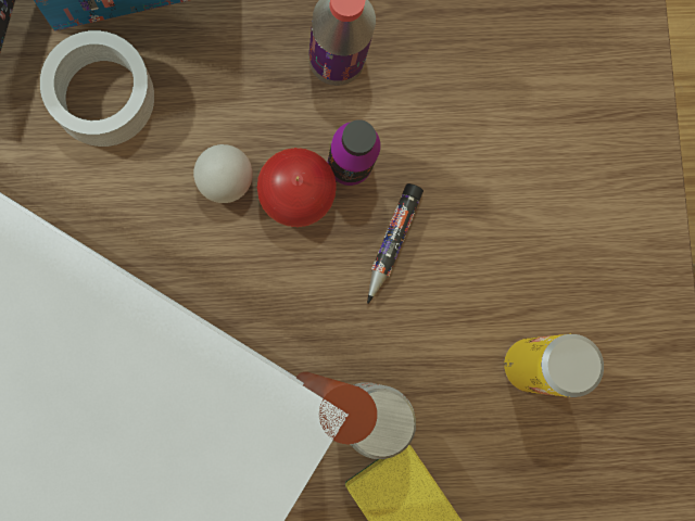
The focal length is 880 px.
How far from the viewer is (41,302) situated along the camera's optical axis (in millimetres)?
325

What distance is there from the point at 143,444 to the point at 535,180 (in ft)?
2.163

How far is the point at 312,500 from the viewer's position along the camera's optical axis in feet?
2.799

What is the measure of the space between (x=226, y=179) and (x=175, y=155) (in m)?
0.085

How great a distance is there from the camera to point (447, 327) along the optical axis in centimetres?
88.3

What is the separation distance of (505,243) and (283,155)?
0.796 ft

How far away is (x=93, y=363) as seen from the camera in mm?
324

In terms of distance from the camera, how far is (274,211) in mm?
830

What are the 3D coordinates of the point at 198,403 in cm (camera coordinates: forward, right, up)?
(32.5, -5.5, -5.3)

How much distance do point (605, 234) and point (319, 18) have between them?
361 mm

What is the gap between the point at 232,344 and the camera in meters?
0.329

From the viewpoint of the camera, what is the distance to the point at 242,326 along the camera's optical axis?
0.867 meters

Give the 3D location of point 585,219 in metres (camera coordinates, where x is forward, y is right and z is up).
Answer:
(0.906, 0.241, 0.041)

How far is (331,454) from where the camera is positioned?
0.860 meters

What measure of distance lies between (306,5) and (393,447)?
461 mm

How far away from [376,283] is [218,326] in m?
0.160

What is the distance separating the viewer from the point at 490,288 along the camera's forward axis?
89.0 cm

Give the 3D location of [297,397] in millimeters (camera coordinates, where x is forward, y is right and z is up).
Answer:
(328, -19, -51)
